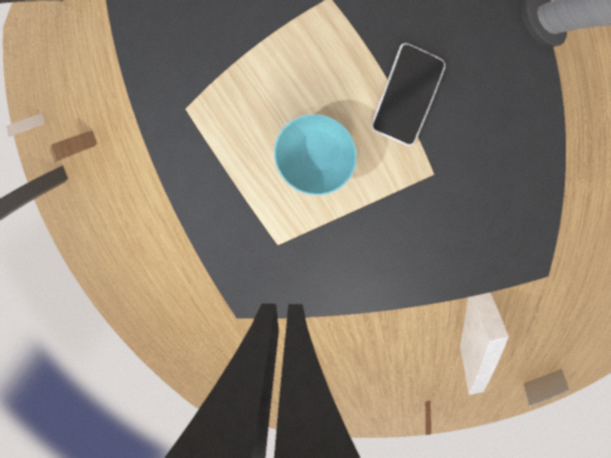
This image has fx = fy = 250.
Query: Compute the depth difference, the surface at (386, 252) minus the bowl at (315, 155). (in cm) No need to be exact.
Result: Roughly 6 centimeters
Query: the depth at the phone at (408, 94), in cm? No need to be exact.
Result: Roughly 29 centimeters
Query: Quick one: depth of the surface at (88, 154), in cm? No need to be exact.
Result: Roughly 147 centimeters
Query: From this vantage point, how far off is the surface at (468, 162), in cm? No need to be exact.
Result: Roughly 32 centimeters
